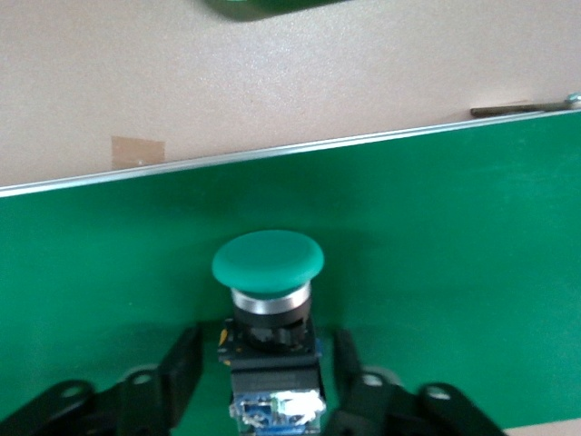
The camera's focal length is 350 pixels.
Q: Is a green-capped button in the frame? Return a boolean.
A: true
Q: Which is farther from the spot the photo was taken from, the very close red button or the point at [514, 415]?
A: not in view
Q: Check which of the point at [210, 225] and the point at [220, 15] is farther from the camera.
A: point at [220, 15]
